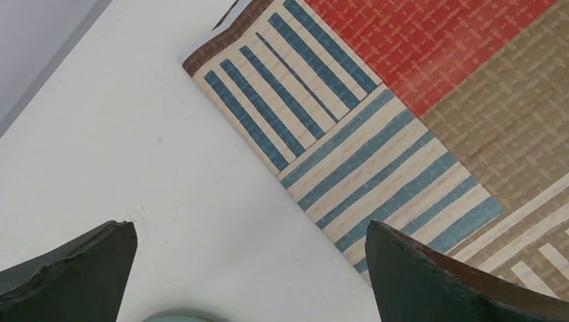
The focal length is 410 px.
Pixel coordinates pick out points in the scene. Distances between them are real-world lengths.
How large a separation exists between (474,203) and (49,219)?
19.10 inches

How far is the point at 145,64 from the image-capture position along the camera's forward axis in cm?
45.5

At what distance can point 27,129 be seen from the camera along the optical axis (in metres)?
0.511

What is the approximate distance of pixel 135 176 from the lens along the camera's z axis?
17.94 inches

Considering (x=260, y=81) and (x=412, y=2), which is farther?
(x=260, y=81)

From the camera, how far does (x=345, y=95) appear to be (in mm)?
384

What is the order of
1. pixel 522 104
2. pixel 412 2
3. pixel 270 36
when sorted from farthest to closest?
pixel 270 36 > pixel 412 2 > pixel 522 104

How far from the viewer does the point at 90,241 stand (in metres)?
0.109

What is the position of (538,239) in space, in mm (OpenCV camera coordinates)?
(201, 62, 335)

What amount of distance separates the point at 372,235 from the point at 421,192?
238 mm

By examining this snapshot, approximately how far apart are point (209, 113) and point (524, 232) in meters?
0.306

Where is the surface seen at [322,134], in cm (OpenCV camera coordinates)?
(3.5, -2.5, 38.8)

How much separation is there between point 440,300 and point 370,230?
55 millimetres

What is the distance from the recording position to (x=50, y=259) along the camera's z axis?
9.5cm

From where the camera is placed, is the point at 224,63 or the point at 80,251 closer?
the point at 80,251

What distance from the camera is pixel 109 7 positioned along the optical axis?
18.62 inches

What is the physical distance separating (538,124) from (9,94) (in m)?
0.597

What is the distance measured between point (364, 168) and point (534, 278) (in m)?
0.159

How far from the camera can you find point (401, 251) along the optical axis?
114mm

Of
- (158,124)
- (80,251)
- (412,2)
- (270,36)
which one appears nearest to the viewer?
(80,251)

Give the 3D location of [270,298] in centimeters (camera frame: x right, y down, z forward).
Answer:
(-1.4, 13.7, 40.2)

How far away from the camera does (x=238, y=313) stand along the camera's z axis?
1.352 feet

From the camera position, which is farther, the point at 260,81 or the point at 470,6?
the point at 260,81
